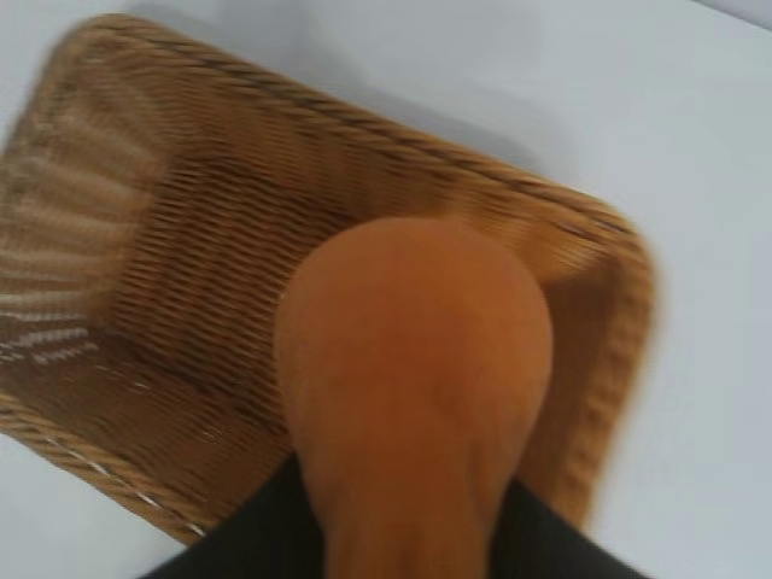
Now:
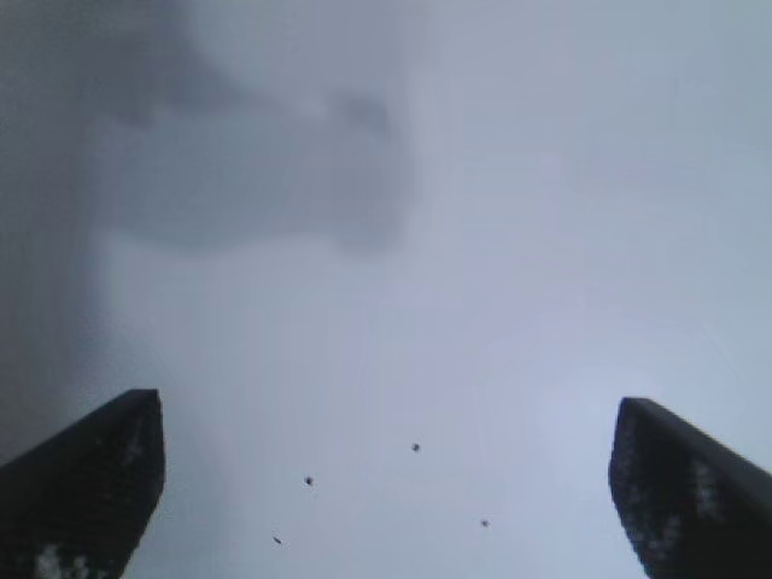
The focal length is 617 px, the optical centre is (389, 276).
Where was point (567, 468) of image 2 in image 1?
out of view
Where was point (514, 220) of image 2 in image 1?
out of view
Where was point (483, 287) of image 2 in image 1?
out of view
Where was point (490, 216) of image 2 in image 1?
out of view
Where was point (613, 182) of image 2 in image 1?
out of view
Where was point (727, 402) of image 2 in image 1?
out of view
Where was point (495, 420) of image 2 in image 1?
out of view
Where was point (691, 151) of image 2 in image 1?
out of view
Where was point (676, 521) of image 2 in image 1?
on the gripper
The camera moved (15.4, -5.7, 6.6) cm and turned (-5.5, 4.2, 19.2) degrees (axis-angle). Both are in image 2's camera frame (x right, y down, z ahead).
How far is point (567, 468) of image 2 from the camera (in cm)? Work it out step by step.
In image 1: out of view, so can't triangulate
Depth ≈ 25.2 cm
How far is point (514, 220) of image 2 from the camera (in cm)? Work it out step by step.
In image 1: out of view, so can't triangulate
Depth ≈ 24.9 cm
